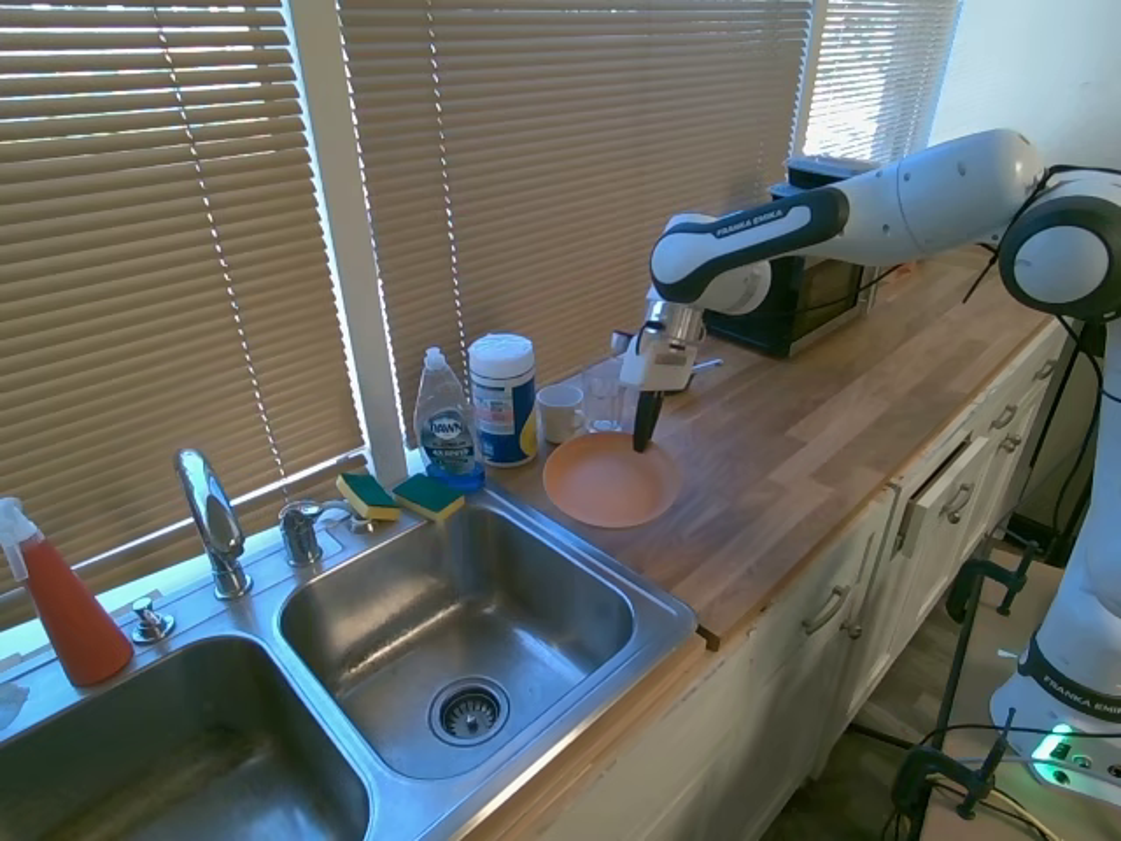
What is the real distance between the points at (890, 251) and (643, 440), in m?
0.431
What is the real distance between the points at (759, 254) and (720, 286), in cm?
8.5
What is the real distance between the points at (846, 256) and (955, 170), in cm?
13.2
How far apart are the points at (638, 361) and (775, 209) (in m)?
0.265
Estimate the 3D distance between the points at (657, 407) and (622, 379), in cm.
11.4
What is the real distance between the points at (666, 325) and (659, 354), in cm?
4.3
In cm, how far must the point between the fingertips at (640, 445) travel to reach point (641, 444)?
1.1
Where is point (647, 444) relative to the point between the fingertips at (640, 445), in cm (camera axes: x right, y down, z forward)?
1.0, -0.3, -0.8
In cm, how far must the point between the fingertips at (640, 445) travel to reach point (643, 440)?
1.6
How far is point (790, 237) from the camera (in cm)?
77.6
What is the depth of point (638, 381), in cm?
95.6
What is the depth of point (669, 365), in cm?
103.4
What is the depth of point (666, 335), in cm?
99.5
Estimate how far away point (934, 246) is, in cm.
73.6
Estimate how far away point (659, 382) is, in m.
1.015
